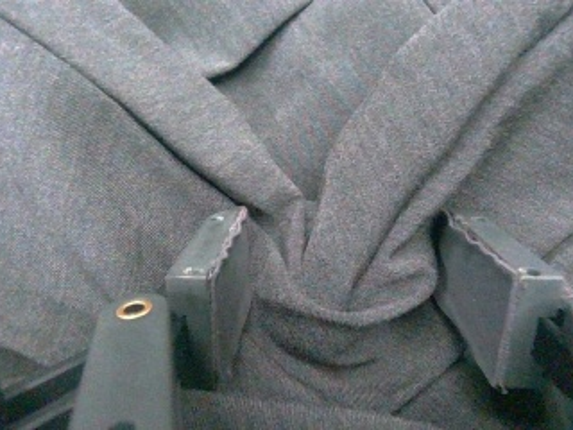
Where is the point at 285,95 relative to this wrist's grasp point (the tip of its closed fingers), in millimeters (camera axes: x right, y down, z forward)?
(-16, -51, 35)

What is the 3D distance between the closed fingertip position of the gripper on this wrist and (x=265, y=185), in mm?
28

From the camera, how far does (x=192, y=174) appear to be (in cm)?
12.6

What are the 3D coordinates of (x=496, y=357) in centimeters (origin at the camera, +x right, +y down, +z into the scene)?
(4.2, 2.8, 7.4)

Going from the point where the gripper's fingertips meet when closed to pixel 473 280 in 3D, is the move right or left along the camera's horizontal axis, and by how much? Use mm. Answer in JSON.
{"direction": "right", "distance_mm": 25}

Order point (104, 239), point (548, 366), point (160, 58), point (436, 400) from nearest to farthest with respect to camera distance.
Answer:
point (548, 366), point (436, 400), point (104, 239), point (160, 58)

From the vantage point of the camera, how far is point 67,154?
0.12 metres

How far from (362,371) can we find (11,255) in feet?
0.34

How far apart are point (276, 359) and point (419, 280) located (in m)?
0.04

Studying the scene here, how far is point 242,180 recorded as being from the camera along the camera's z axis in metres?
0.12

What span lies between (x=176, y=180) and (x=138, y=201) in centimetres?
1.3

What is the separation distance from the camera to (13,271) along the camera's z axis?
116 millimetres

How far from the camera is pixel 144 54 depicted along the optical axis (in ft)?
0.46

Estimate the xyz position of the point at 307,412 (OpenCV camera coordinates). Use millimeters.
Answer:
(5, 43, 84)

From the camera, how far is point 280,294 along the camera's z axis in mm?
97

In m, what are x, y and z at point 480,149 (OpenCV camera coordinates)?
(0.051, -0.017, 0.098)

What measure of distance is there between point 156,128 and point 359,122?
6.3cm

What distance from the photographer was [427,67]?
10.2 centimetres

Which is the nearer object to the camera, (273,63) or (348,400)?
(348,400)

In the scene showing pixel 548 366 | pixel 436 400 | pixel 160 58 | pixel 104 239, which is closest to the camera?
pixel 548 366

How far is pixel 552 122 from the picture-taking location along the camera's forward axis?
10.1 centimetres

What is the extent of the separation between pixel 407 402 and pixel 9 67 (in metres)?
0.16

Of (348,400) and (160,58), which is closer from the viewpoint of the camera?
(348,400)

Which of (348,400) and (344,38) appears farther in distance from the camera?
(344,38)

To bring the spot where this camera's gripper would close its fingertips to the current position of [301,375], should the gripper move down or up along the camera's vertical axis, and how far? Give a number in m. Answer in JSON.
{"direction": "down", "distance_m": 0.034}

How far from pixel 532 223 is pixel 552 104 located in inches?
1.30

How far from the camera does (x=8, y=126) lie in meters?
0.13
